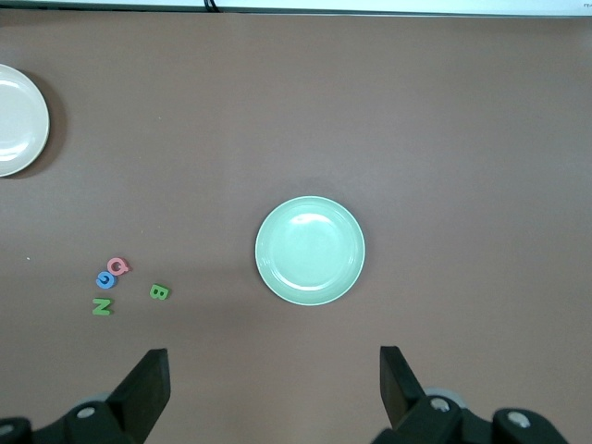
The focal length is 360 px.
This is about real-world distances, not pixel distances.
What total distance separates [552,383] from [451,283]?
283 mm

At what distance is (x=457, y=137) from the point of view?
2.204 feet

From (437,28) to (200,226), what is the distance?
57.8cm

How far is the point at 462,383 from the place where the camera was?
0.684 m

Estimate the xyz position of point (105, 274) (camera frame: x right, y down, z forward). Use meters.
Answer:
(-0.354, 0.093, 0.654)

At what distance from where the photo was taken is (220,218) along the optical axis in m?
0.663

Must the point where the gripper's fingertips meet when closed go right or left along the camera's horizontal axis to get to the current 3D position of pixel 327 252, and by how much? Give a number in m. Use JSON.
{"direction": "right", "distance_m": 0.066}

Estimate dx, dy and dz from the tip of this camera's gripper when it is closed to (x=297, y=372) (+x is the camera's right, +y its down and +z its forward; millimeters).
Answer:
(9, 222, 511)

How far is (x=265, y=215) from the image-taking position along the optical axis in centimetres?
66.5

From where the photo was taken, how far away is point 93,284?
2.162ft

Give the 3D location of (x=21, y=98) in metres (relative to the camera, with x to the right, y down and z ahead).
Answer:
(-0.496, -0.224, 0.636)

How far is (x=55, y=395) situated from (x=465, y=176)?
0.874 meters

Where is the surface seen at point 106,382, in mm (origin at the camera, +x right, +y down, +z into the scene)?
(-359, 298, 665)

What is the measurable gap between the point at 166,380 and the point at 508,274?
27.74 inches

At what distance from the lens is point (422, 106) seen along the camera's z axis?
0.668 meters

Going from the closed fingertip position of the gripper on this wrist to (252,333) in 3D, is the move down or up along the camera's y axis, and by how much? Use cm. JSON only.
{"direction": "down", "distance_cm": 14.6}

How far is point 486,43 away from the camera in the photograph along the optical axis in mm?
668

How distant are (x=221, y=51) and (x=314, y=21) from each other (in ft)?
0.589

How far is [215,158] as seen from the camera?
2.163 feet

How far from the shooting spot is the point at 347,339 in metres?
0.675

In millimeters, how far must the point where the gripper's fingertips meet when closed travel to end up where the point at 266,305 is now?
517

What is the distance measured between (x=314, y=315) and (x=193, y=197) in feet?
1.034
